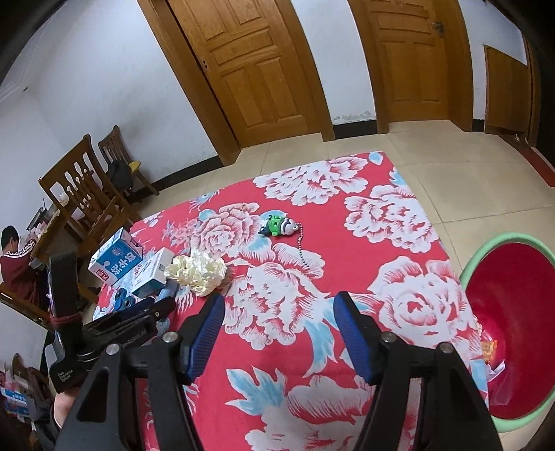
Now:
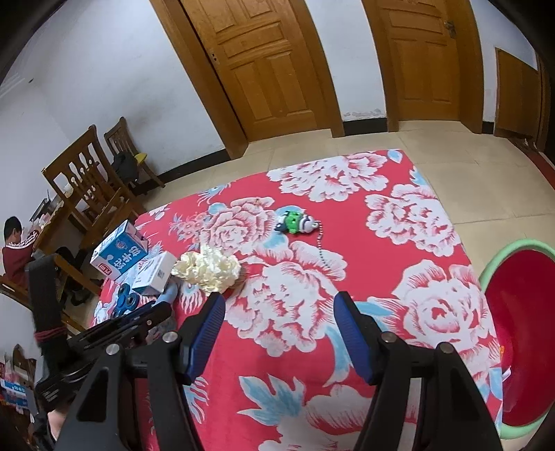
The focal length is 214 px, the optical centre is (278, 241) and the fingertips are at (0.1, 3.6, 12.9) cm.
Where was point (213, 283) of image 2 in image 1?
[202, 283]
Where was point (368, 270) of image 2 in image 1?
[345, 267]
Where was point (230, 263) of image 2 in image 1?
[217, 265]
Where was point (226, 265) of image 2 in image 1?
[213, 267]
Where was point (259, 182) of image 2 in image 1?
[246, 188]
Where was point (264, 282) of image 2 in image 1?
[249, 282]
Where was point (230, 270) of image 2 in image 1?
[217, 271]
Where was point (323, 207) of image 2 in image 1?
[304, 210]
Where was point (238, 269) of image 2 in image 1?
[224, 270]
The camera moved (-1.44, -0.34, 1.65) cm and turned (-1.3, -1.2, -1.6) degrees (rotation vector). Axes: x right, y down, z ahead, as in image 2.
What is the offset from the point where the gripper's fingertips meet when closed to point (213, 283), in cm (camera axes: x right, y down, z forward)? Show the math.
Match in image 1: (202, 283)
Lens distortion: small
With the camera's turn undone = (202, 283) rotated by (1.3, 1.2, 1.6) degrees = (206, 276)
Disparity in x = 206 - 213 = -7 px, too small to triangulate
Depth ≈ 19.7 cm
Right of the camera ≈ -6.2 cm
Down from the camera ≈ 4.1 cm
From the fingertips = (right, down, depth) - fingertips = (-6.2, 4.1, 19.7) - (0.1, 3.6, 12.9) = (-6.3, 0.5, 6.8) cm
Would the fingertips close on that exact spot? no
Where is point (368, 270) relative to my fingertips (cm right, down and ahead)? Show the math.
Match in image 1: (345, 267)
Lens distortion: too large to triangulate
Depth ≈ 18.3 cm
Right of the camera ≈ 8.3 cm
Down from the camera ≈ 2.7 cm
From the fingertips = (right, down, depth) - fingertips = (8.3, 2.7, 18.3) - (0.1, 3.6, 12.9) = (8.2, -0.9, 5.4) cm
Would the fingertips close on that exact spot? no
